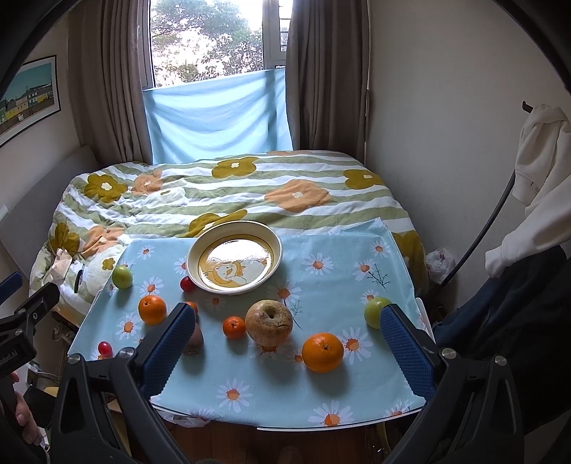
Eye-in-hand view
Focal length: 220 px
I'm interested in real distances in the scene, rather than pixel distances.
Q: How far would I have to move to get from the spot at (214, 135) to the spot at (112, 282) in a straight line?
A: about 142.0 cm
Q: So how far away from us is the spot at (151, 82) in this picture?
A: about 106.8 cm
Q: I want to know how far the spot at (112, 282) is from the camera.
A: about 39.7 cm
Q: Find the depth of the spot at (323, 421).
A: about 22.7 cm
